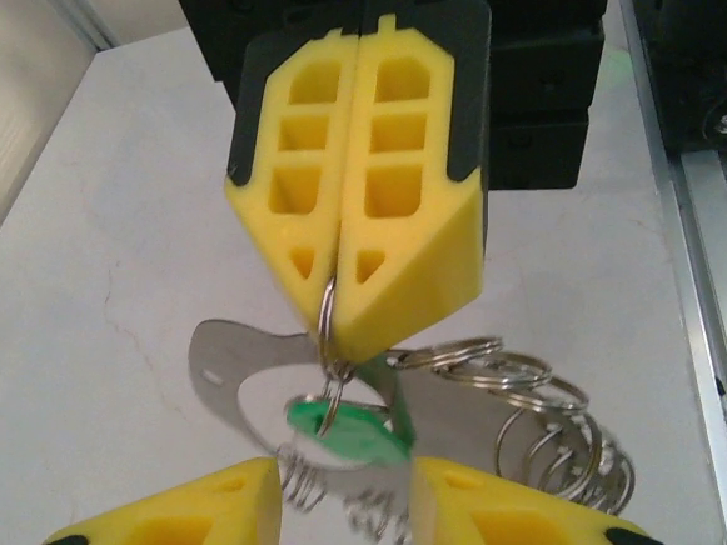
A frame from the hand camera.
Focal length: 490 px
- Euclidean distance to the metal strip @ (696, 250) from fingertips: 32.2 cm.
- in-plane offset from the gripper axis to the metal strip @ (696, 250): 22.6 cm right; 3.5 cm down.
